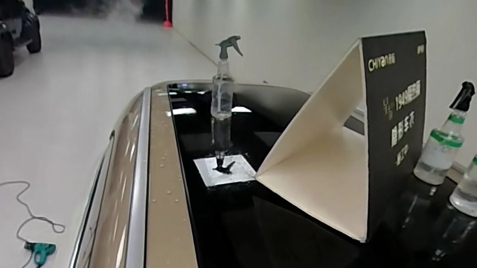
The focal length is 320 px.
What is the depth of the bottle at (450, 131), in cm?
96.9
